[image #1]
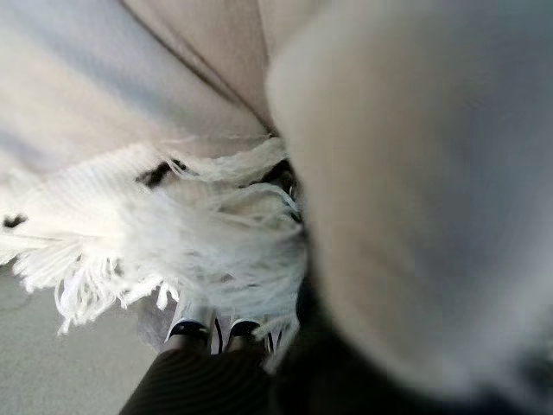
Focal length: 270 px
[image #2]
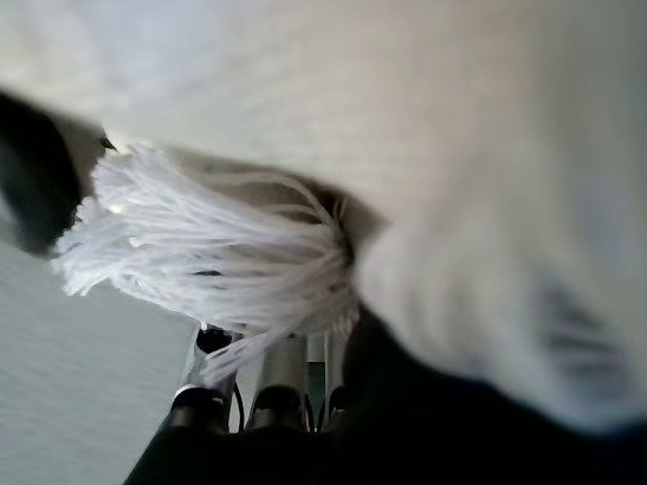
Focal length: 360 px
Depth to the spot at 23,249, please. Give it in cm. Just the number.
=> 28
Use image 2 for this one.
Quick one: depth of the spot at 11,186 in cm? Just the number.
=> 27
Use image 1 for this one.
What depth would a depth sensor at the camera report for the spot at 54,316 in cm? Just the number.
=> 46
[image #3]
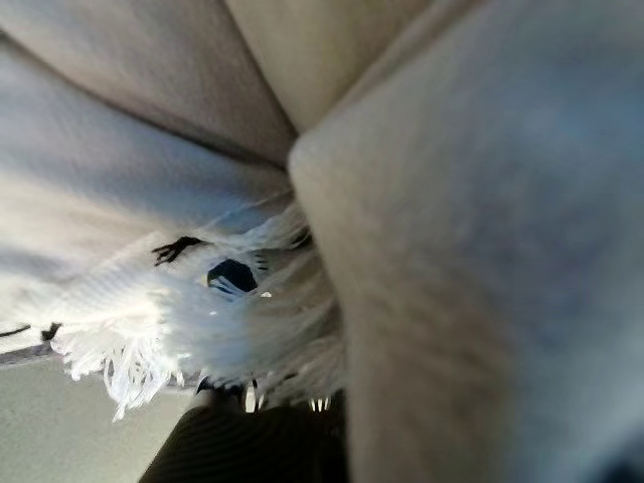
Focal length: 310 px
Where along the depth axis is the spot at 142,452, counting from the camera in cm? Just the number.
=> 70
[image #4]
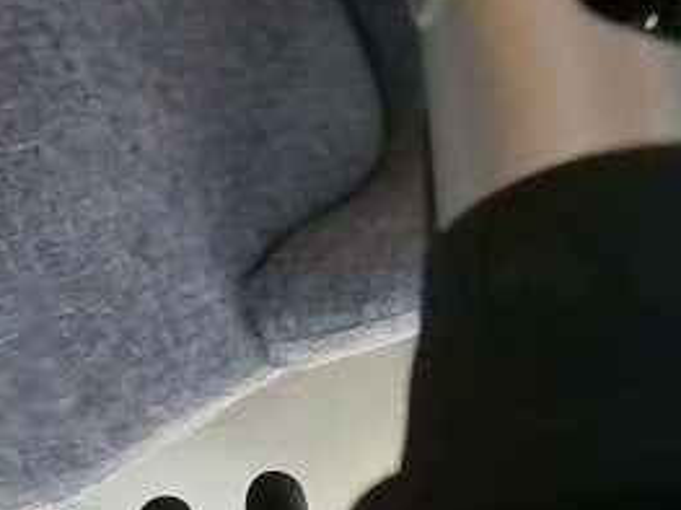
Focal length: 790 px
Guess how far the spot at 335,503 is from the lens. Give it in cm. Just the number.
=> 107
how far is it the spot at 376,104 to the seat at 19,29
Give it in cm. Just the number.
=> 41
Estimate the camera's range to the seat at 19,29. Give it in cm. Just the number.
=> 43
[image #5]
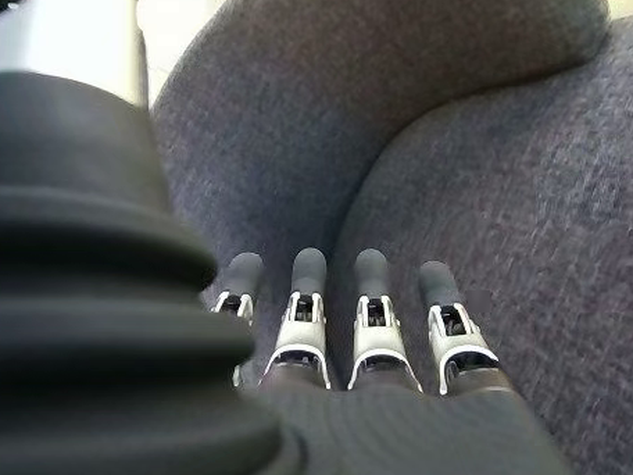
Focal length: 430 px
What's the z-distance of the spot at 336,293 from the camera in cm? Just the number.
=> 71
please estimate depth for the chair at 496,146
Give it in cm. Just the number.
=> 50
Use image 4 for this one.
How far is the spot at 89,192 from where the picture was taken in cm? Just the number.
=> 42
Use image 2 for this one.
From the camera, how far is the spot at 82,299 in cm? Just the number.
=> 30
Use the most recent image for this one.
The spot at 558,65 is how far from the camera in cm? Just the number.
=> 47
